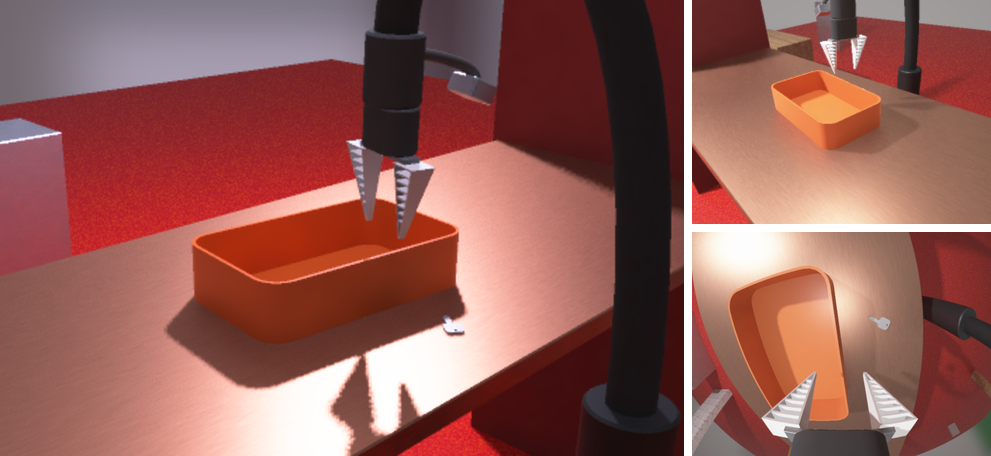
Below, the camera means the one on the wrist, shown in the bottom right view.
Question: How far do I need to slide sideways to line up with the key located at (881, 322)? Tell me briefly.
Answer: Close to 0.081 m right.

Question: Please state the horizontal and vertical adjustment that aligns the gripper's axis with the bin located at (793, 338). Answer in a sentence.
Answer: Translate 0.100 m left and 0.012 m up.

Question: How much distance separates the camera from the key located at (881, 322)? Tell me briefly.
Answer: 0.250 m or so.

